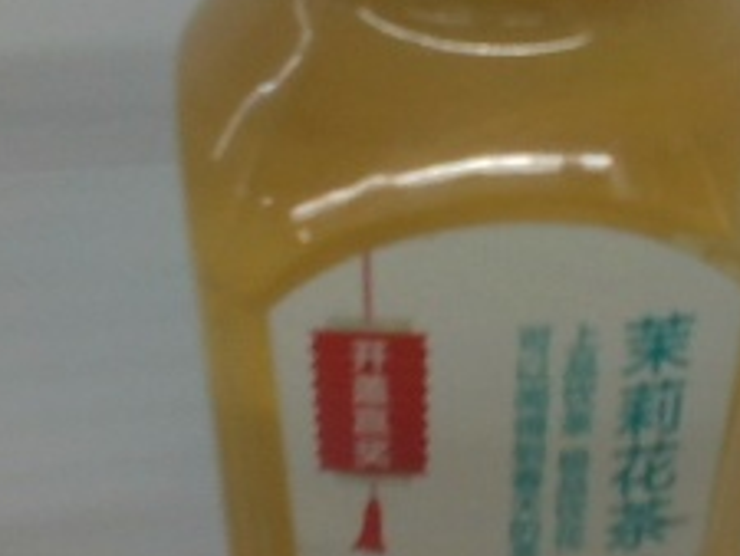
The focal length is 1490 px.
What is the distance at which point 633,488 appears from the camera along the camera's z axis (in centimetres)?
14.2

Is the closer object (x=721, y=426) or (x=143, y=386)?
(x=721, y=426)

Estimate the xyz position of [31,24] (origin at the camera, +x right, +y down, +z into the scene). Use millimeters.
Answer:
(-93, -70, 423)

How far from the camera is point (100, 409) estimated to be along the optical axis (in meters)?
0.33

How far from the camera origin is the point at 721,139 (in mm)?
142

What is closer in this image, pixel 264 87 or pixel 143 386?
pixel 264 87

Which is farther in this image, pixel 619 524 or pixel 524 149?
pixel 619 524

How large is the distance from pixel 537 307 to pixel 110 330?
9.48 inches

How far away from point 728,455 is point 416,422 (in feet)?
0.12

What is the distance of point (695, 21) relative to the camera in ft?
0.47

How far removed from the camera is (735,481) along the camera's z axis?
152 mm

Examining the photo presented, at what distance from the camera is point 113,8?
0.42 meters

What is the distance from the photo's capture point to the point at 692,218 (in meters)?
0.13

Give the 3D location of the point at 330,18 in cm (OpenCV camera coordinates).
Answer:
(-0.3, -2.2, 12.7)

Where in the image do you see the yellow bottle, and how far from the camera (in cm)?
(488, 307), 12.8 cm

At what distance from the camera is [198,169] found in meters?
0.14
